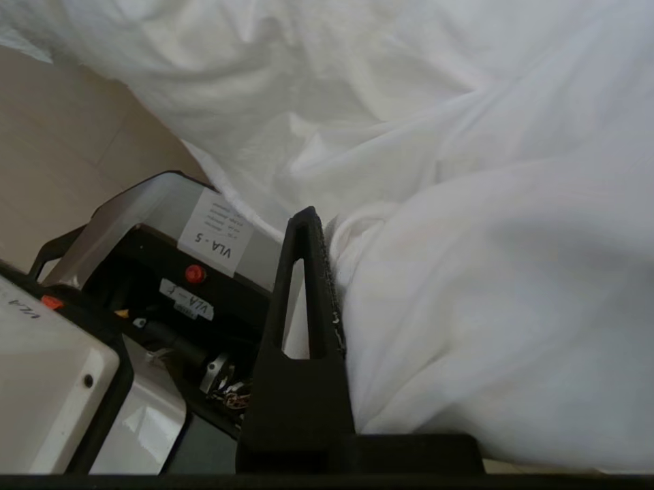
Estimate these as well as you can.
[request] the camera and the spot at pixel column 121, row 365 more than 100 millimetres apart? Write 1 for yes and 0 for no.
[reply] 1
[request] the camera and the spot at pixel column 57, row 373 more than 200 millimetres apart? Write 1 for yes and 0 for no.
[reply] 1
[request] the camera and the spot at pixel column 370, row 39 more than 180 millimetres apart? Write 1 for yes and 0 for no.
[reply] 1
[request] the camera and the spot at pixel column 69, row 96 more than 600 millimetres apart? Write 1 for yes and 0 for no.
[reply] 1
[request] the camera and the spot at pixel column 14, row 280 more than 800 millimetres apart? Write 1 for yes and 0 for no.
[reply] 0
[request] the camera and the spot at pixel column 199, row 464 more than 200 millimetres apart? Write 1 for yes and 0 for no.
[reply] 1
